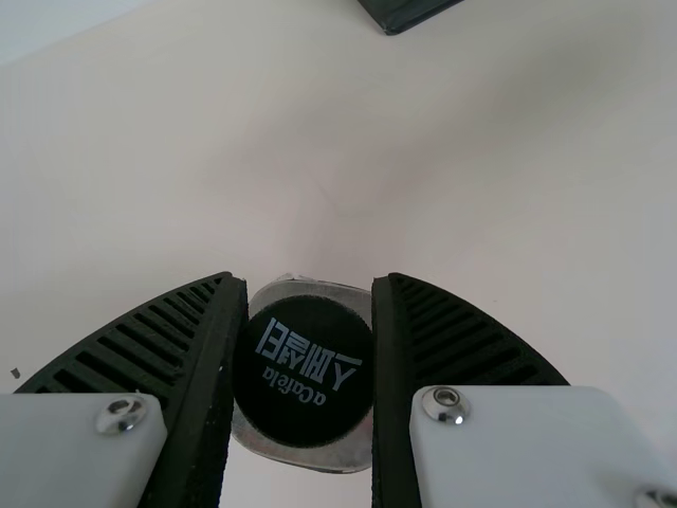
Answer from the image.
- Between the dark round cap at [305, 370] and the point at [143, 195], which is nearer the lens?
- the dark round cap at [305, 370]
- So how far away from us is the point at [168, 23] in this picture? Answer in millimeters.
- 338 mm
- Estimate the distance between the camera and the point at [546, 129]. Answer in millimeters.
- 332 mm
- how far away is the dark round cap at [305, 370] from the point at [546, 129]
Answer in millimeters.
- 314 mm
- How far is the point at [581, 223] away from the point at [171, 273]? Answer in millimeters.
- 300 mm
- What depth would a depth sensor at the camera report for the point at [171, 273]? Answer in millimeters.
- 279 mm
